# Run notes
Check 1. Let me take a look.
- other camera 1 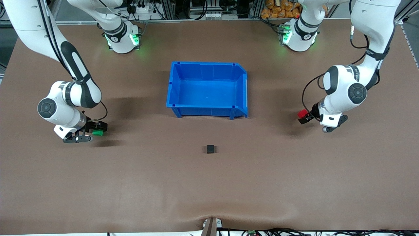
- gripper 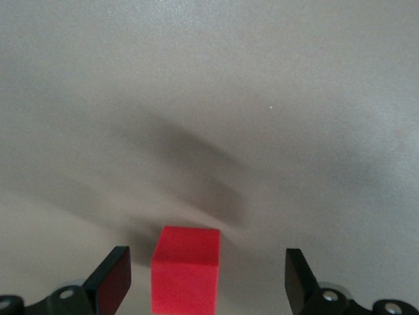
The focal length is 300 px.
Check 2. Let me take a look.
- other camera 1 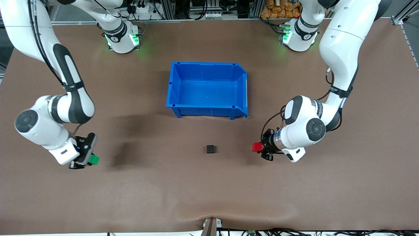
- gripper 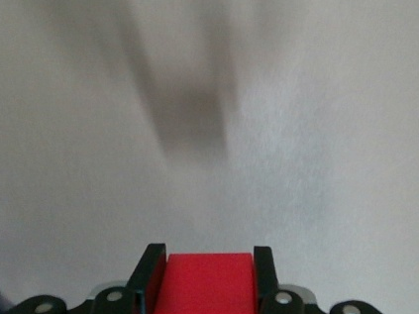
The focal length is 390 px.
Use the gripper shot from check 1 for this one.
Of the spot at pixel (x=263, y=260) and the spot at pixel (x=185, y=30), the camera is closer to the spot at pixel (x=185, y=30).
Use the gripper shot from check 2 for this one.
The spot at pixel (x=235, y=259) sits 152 mm from the camera.
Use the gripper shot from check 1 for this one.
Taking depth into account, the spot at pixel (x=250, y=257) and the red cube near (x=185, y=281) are 49 mm apart.
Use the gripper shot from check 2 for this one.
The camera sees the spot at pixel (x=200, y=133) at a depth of 208 mm.
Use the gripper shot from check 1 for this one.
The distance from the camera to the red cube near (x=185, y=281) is 151 mm.
